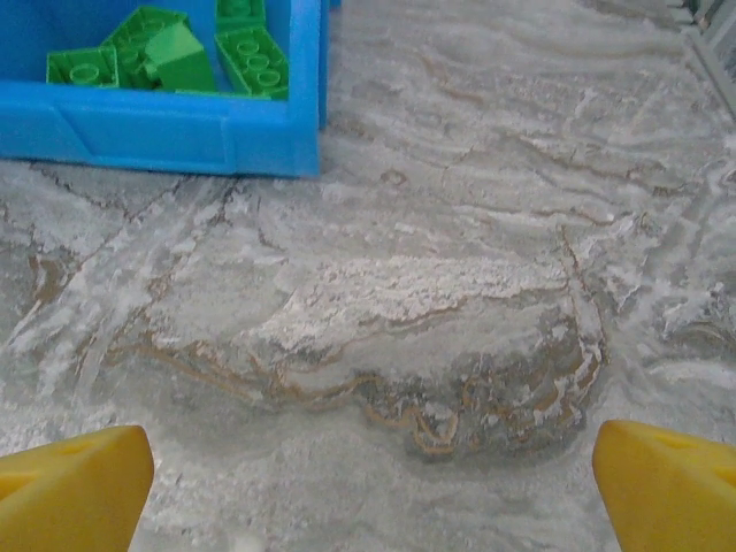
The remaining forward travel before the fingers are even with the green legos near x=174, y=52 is 21 centimeters.
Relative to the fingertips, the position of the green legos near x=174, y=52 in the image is higher.
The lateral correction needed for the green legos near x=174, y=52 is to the left.
